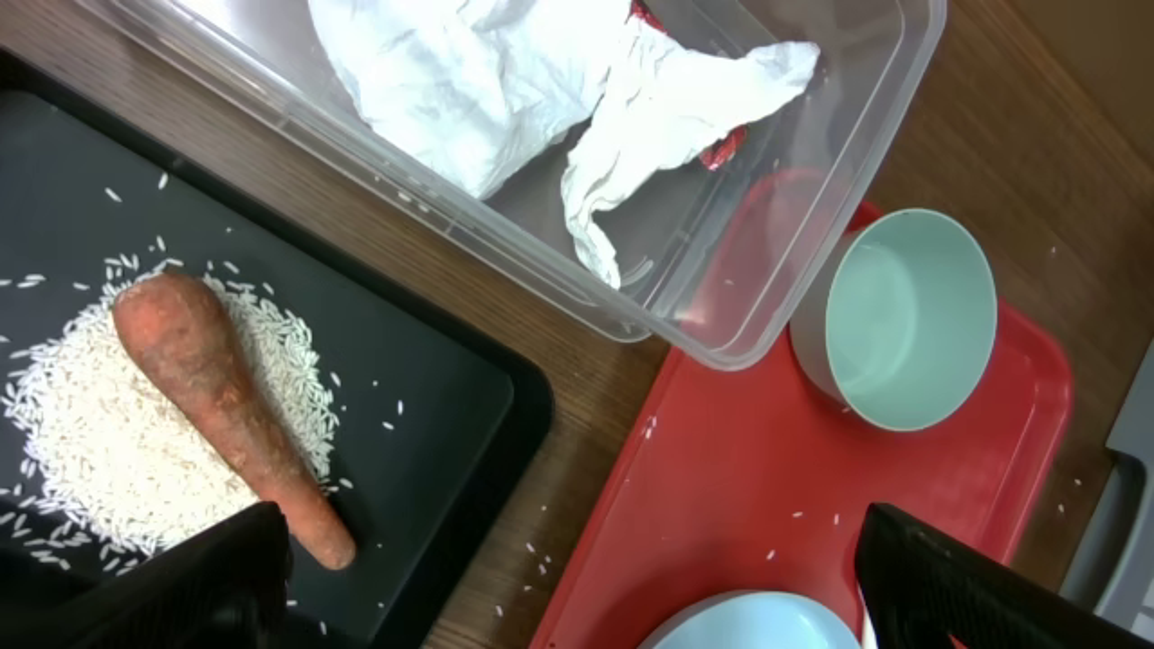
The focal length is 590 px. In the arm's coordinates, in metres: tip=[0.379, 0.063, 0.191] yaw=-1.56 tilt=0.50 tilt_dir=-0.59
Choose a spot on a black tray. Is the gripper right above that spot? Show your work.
Black tray: at (435, 469)
Spot straight below the gripper: (454, 375)
Offset right in the image ≈ -0.008 m
Offset up in the image ≈ -0.046 m
Image right, in the arm's axes = (cos(yaw), sin(yaw)) = (cos(-1.56), sin(-1.56)) = (0.011, -1.000)
Image up, in the arm's axes = (-sin(yaw), cos(yaw)) = (1.000, 0.011)
Move = offset right * image right + offset up * image up = -0.008 * (0.011, -1.000) + (-0.046) * (1.000, 0.011) = (-0.046, 0.007) m
Goal = tip + move = (0.379, 0.063) + (-0.046, 0.007) = (0.333, 0.070) m
Length of the move = sqrt((-0.046)^2 + 0.007^2) = 0.047 m
Lined up (within 0.02 m)? 0.047 >= 0.02, so no
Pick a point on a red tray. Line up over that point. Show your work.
Red tray: at (747, 453)
Spot straight below the gripper: (454, 375)
Offset right in the image ≈ 0.167 m
Offset up in the image ≈ -0.050 m
Image right, in the arm's axes = (cos(yaw), sin(yaw)) = (cos(-1.56), sin(-1.56)) = (0.011, -1.000)
Image up, in the arm's axes = (-sin(yaw), cos(yaw)) = (1.000, 0.011)
Move = offset right * image right + offset up * image up = 0.167 * (0.011, -1.000) + (-0.050) * (1.000, 0.011) = (-0.048, -0.168) m
Goal = tip + move = (0.379, 0.063) + (-0.048, -0.168) = (0.331, -0.105) m
Length of the move = sqrt((-0.048)^2 + (-0.168)^2) = 0.175 m
Lined up already (within 0.02 m)? 0.175 >= 0.02, so no
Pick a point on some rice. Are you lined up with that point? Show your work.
Rice: at (141, 484)
Spot straight below the gripper: (454, 375)
Offset right in the image ≈ -0.131 m
Offset up in the image ≈ -0.042 m
Image right, in the arm's axes = (cos(yaw), sin(yaw)) = (cos(-1.56), sin(-1.56)) = (0.011, -1.000)
Image up, in the arm's axes = (-sin(yaw), cos(yaw)) = (1.000, 0.011)
Move = offset right * image right + offset up * image up = -0.131 * (0.011, -1.000) + (-0.042) * (1.000, 0.011) = (-0.043, 0.131) m
Goal = tip + move = (0.379, 0.063) + (-0.043, 0.131) = (0.336, 0.194) m
Length of the move = sqrt((-0.043)^2 + 0.131^2) = 0.138 m
Lined up (within 0.02 m)? 0.138 >= 0.02, so no
